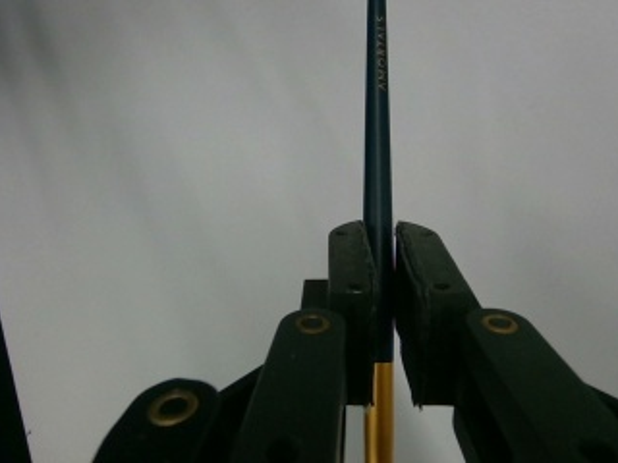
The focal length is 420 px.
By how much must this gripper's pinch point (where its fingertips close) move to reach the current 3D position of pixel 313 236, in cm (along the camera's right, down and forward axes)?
(-1.5, -0.4, 8.9)

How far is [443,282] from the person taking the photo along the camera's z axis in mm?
73

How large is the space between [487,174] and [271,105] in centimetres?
11.7

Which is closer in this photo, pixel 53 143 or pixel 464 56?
pixel 464 56

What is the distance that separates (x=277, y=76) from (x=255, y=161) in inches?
2.04

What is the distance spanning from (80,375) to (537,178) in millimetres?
230

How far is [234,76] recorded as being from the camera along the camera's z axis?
0.236m

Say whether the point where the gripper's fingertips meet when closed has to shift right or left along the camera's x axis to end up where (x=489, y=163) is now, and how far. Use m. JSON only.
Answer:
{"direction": "right", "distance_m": 0.069}

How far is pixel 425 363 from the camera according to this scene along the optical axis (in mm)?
72

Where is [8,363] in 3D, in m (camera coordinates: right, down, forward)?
(-0.148, 0.066, 0.220)

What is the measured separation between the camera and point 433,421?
167mm

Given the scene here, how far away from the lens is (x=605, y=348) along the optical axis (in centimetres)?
16.3

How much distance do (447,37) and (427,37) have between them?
0.010 metres

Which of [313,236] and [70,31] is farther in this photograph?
[70,31]

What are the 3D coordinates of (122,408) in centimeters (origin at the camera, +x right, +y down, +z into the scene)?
(-8.2, 7.8, 19.1)

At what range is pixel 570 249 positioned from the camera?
0.177m

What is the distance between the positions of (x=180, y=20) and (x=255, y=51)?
0.054 meters

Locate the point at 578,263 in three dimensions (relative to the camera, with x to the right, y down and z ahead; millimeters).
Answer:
(118, 14, 175)

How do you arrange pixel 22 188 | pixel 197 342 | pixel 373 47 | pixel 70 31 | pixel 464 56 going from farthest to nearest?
pixel 70 31, pixel 22 188, pixel 464 56, pixel 197 342, pixel 373 47

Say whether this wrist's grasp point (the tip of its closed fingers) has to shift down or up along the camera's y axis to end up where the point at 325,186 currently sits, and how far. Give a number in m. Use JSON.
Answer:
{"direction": "up", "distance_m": 0.029}

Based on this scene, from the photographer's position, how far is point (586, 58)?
0.666ft

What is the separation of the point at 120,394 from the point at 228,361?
5.1 centimetres

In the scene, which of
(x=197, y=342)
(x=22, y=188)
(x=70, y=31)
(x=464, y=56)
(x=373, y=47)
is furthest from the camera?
(x=70, y=31)

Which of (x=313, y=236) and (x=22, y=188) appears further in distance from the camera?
(x=22, y=188)

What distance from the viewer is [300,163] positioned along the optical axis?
0.699ft

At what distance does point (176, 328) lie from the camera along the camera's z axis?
19.8cm

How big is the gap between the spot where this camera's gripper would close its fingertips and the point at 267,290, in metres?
0.095
